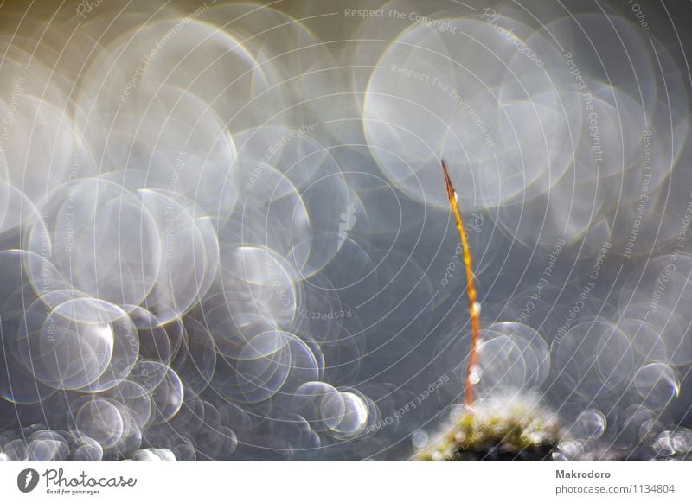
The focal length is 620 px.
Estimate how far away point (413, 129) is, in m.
0.047
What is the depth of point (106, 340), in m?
0.046
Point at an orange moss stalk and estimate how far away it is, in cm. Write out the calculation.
Pixel: (471, 294)
Endpoints: (442, 159), (471, 404)
Span in the image = sqrt((471 - 442)^2 + (404 - 159)^2) = 247 px
True span ≈ 1.9 cm
Distance from the camera = focal length * true span / span in the image = 620 * 1.9 / 247 = 4.8 cm
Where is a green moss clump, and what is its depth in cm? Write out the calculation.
Pixel: (498, 432)
Endpoints: (417, 453), (557, 420)
Span in the image = sqrt((557 - 417)^2 + (453 - 420)^2) = 144 px
True span ≈ 1.1 cm
Distance from the camera = focal length * true span / span in the image = 620 * 1.1 / 144 = 4.7 cm
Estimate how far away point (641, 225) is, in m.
0.047
